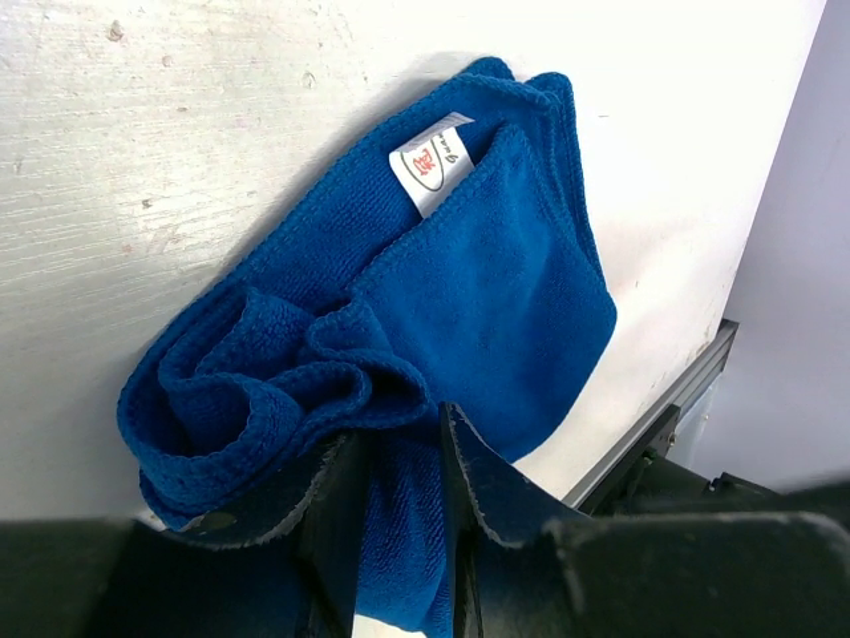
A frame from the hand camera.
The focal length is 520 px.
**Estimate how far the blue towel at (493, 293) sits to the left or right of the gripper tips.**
0.030 m to the right.

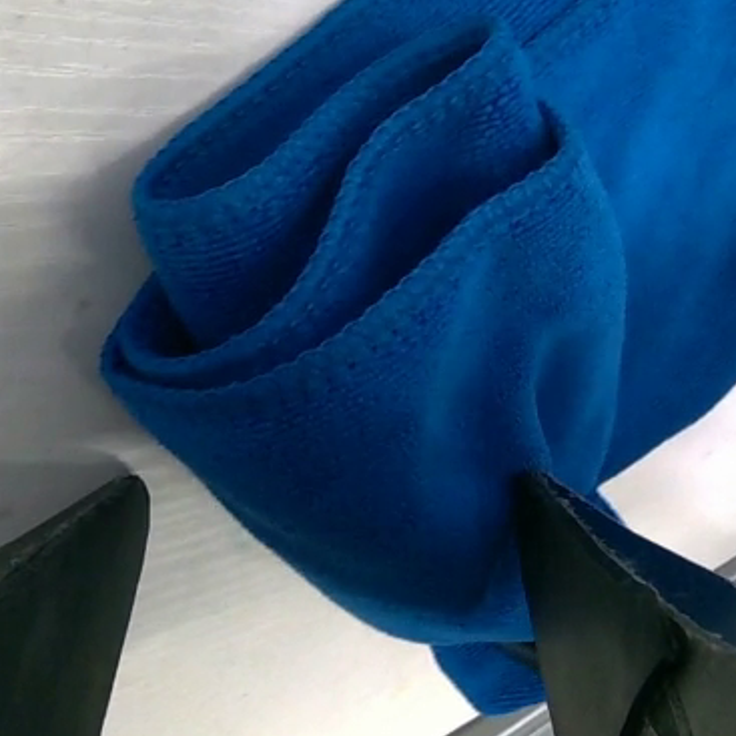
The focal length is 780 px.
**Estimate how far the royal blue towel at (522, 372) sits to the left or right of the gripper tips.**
0.034 m to the right.

